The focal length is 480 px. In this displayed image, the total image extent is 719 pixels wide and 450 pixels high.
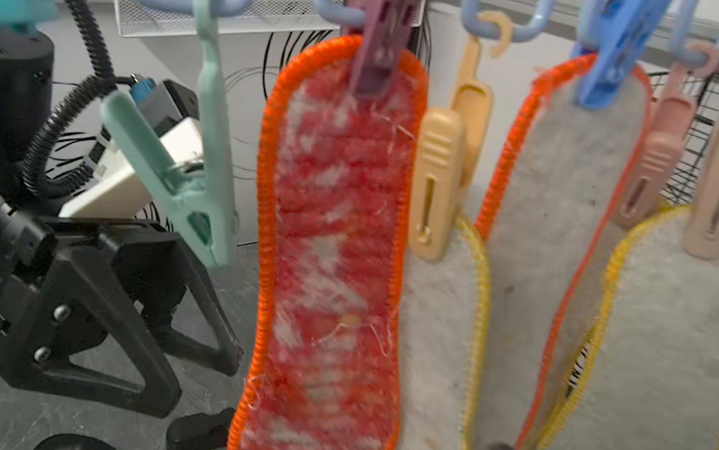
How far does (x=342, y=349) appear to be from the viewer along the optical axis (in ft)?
0.630

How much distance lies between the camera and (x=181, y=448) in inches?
19.04

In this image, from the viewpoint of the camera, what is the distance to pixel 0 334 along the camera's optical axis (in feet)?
0.670

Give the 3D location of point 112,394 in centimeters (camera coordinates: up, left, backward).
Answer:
(-7.1, 11.2, -20.6)

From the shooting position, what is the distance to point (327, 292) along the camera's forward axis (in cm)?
18.2

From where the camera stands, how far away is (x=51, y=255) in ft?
0.693

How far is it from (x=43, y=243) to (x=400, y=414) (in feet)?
0.575

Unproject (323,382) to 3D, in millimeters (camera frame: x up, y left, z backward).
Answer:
(-57, 16, -193)

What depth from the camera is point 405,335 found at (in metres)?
0.196

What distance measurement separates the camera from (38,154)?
22.5cm

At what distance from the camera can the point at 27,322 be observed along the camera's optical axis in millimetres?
198

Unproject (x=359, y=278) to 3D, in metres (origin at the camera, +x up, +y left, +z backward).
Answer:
(-0.018, 0.002, -0.184)

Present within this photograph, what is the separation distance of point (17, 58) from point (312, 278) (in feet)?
0.616

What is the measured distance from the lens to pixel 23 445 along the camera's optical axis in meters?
0.466
